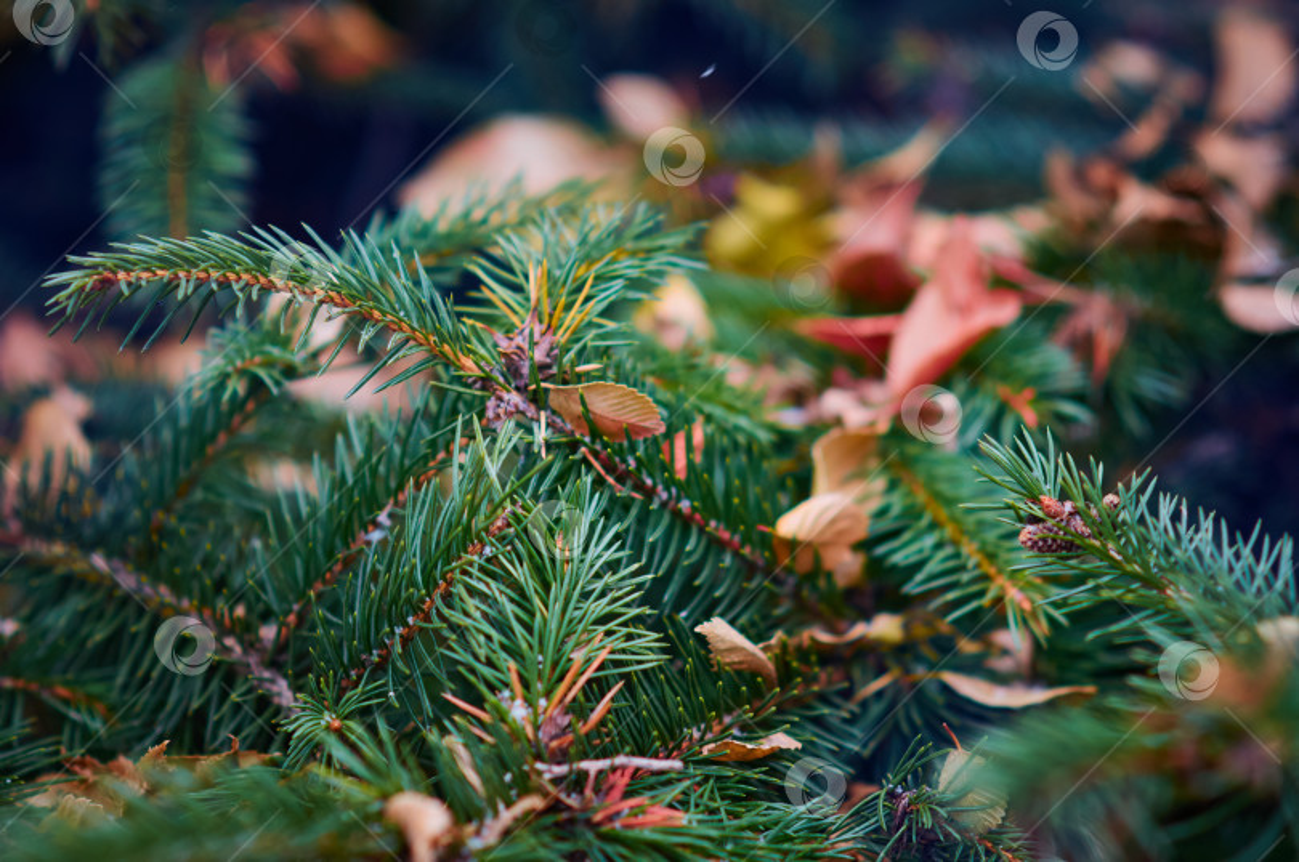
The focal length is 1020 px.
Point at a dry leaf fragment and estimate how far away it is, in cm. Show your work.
Pixel: (948, 314)
Opposite edges: (897, 399), (982, 255)
Apparent size = sqrt((982 - 897)^2 + (399 - 255)^2) = 167 px
Physical size: about 4.5 cm
Distance from the camera = focal length * physical size / apparent size = 1020 * 4.5 / 167 = 27.5 cm
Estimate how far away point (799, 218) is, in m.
0.360
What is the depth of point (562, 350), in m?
0.202
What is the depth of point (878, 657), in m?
0.230
